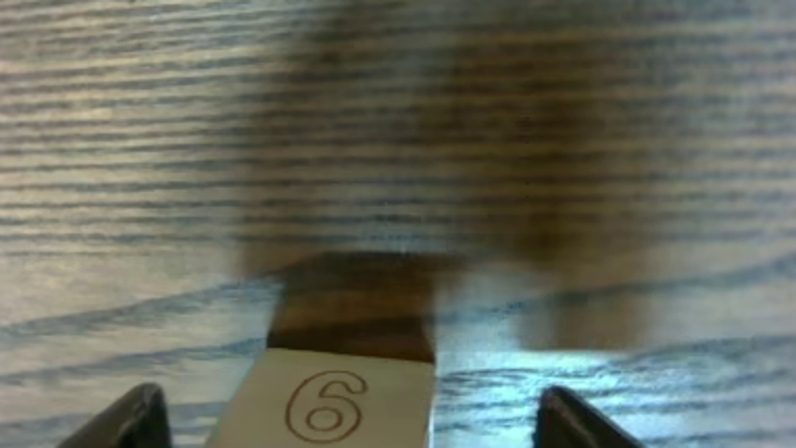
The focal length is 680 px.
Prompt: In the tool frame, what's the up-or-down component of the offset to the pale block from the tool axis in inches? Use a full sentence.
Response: The TCP, moving up or down in the tool frame to center on the pale block, needs to go 0.1 inches down.

